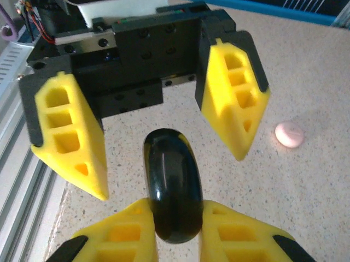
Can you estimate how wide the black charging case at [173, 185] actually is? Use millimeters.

19 mm

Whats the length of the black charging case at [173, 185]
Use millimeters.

45 mm

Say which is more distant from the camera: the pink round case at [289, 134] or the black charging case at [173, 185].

the pink round case

